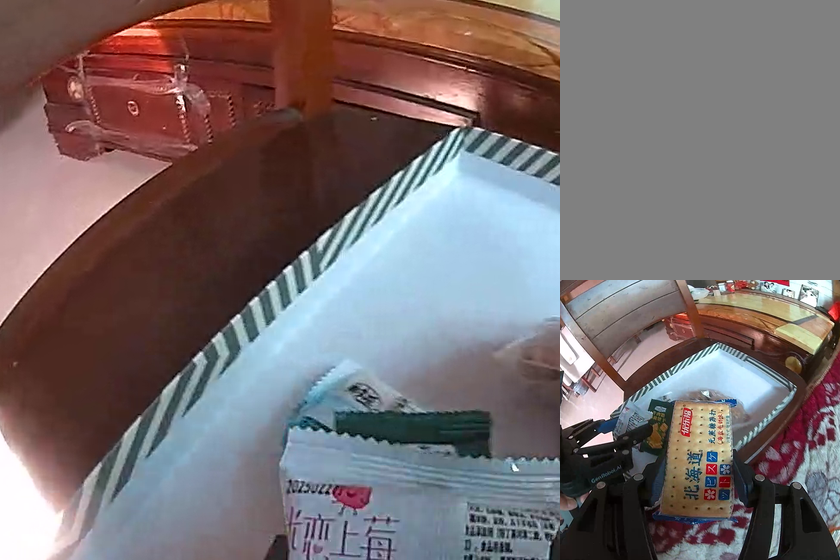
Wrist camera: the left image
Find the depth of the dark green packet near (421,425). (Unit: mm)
158 mm
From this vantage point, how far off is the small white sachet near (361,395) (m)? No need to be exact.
0.19 m
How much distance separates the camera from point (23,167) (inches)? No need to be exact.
57 in
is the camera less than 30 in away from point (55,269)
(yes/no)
Yes
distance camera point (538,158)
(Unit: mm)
280 mm
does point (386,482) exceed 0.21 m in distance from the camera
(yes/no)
No
